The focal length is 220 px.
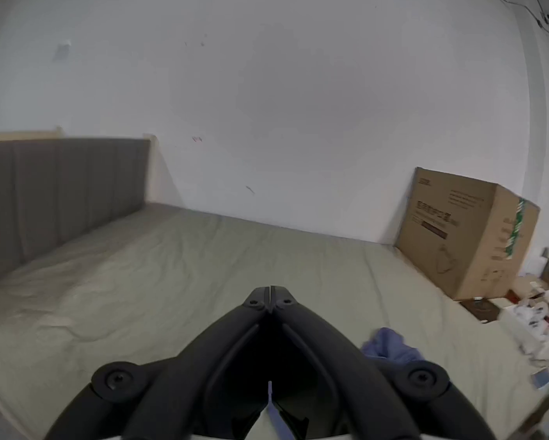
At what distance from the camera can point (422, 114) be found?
3.415ft

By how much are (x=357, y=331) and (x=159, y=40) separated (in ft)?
5.412

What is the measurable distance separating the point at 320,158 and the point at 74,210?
1.139m

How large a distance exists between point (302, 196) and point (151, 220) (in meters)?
0.773

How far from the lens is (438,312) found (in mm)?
613

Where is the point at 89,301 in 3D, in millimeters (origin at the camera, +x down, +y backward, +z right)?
(205, -379, -428)

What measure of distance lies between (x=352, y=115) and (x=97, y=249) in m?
1.297

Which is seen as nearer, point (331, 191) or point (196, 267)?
point (196, 267)

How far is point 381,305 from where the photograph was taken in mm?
639

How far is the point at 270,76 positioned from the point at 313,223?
2.754 feet

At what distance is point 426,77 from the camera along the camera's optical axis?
3.159 feet

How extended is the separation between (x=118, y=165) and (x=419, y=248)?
4.982 feet

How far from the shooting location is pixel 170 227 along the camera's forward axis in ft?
2.949

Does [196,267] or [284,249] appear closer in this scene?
[196,267]

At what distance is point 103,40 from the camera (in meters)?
0.839

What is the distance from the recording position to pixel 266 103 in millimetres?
1036

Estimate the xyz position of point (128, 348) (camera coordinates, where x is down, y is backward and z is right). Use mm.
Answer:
(255, -322, -274)

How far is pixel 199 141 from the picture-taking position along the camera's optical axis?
1.088 m

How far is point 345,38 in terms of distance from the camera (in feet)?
3.005

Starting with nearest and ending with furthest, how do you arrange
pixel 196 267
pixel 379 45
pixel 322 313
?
pixel 322 313 < pixel 196 267 < pixel 379 45

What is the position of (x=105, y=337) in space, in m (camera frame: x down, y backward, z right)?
(0.244, -0.320, -0.329)

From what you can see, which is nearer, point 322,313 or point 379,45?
point 322,313

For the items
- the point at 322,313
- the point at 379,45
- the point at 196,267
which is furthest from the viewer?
the point at 379,45
